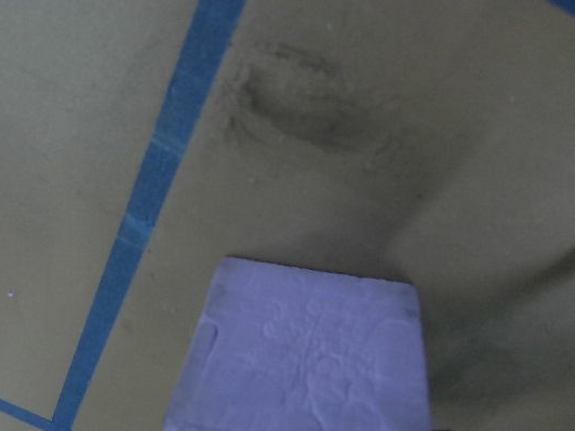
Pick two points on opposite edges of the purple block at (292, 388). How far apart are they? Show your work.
True span ≈ 5.8 cm
Edge pixels: (175, 388), (427, 388)
Span in the image = 427 − 175 = 252 px
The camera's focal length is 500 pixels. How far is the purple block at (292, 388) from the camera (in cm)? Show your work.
Depth = focal length × true span ÷ span in the image = 500 × 5.8 ÷ 252 = 11.5 cm
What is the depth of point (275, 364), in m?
0.120
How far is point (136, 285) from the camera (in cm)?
17.2
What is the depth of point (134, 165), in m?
0.145
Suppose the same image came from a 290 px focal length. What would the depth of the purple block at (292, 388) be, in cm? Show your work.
Depth = focal length × true span ÷ span in the image = 290 × 5.8 ÷ 252 = 6.7 cm
